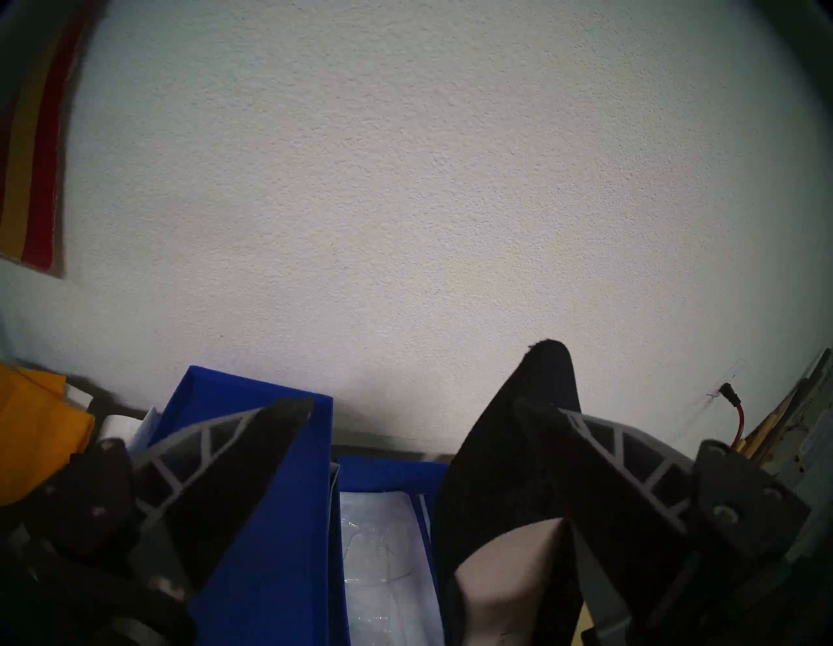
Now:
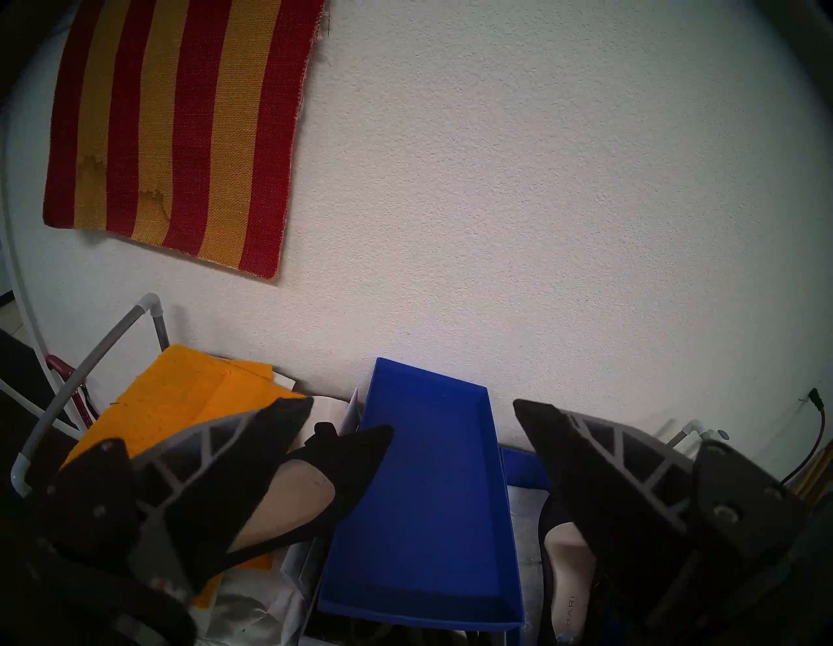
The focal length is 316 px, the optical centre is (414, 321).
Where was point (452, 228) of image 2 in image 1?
[247, 194]
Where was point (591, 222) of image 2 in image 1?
[428, 191]
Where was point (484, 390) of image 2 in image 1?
[329, 399]
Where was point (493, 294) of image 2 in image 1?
[317, 283]
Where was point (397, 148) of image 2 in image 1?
[167, 93]
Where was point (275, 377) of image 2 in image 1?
[69, 391]
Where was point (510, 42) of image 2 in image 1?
out of view
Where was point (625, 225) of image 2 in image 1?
[473, 196]
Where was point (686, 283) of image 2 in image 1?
[556, 269]
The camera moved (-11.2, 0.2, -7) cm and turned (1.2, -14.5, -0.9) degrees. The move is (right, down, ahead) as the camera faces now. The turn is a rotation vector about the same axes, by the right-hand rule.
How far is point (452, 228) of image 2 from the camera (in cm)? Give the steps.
Same point in image 1: (247, 194)
Lens distortion: too large to triangulate
Depth: about 34.5 cm
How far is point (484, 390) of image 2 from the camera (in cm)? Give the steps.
Same point in image 1: (329, 399)
Lens distortion: small
Without the rotation = (329, 399) rotated by (-1.2, 14.5, 0.9) degrees = (409, 403)
Shift in x = 409 - 484 = -75 px
Pixels from centre = 409 - 414 = -5 px
Depth = (focal length * move right - pixels from centre * move ahead) / shift = (316 * (-11.2) - (-5) * (-7)) / (-75) = (-3539.2 - 35) / (-75) = -3574.2 / (-75) = 47.7 cm
